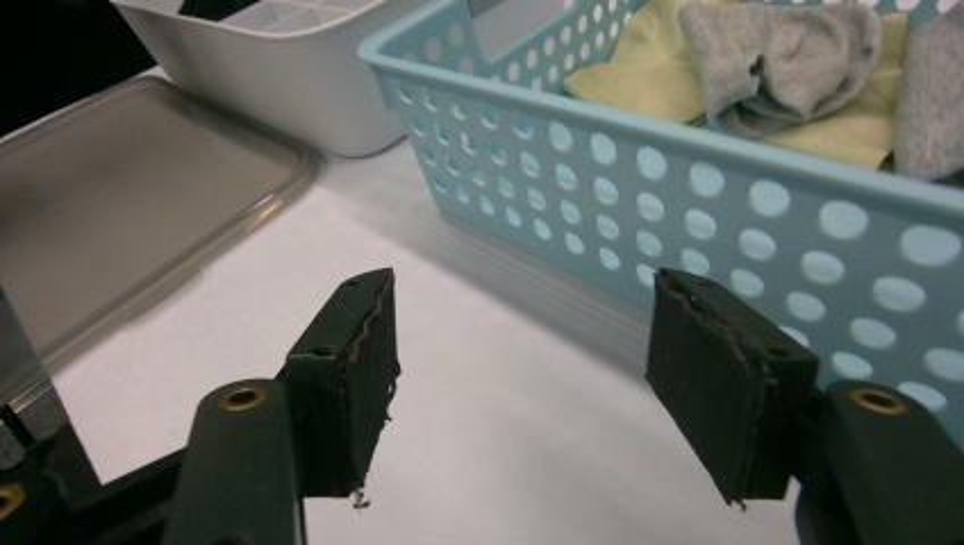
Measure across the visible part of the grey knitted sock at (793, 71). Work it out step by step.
Actual size ≈ 7.2 cm
Edges: (698, 70), (871, 72)
Size in the image = √((871 − 698)² + (72 − 70)²) = 173 px
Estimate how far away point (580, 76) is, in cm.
28.4
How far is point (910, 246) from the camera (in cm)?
9.8
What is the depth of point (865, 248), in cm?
10.5
